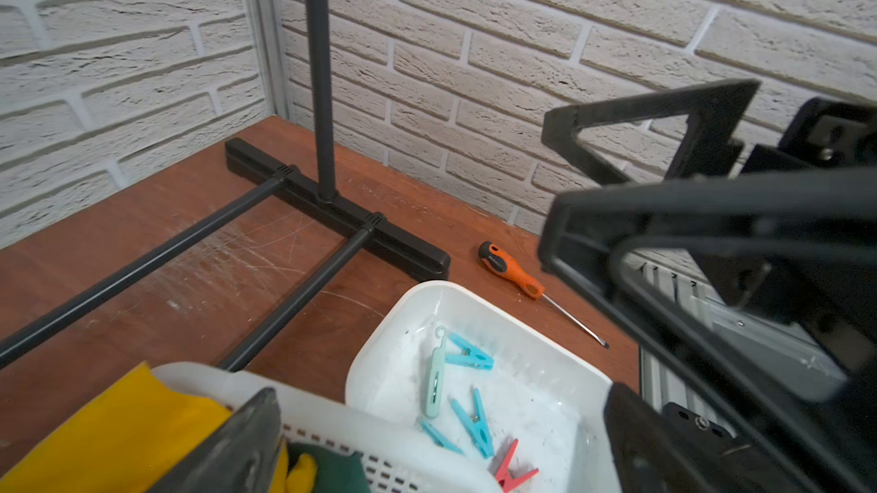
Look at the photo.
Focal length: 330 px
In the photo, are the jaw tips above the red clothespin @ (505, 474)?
yes
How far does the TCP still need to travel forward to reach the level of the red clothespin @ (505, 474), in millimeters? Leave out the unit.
102
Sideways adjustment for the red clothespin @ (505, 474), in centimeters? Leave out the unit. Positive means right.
5
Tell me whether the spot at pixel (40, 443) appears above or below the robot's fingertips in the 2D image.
below
